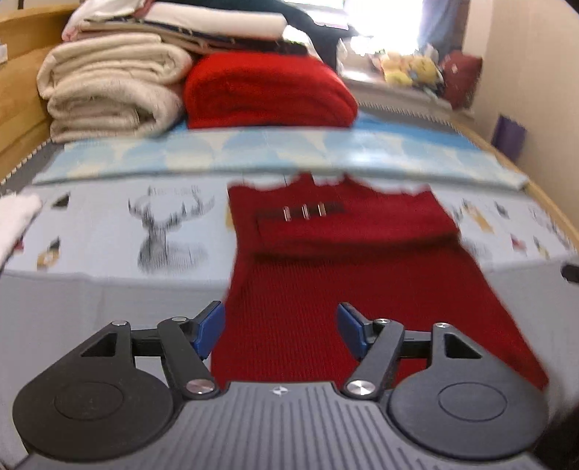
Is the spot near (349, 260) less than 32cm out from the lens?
No.
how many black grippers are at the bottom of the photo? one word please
two
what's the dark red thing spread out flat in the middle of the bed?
a piece of clothing
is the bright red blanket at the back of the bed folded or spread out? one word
folded
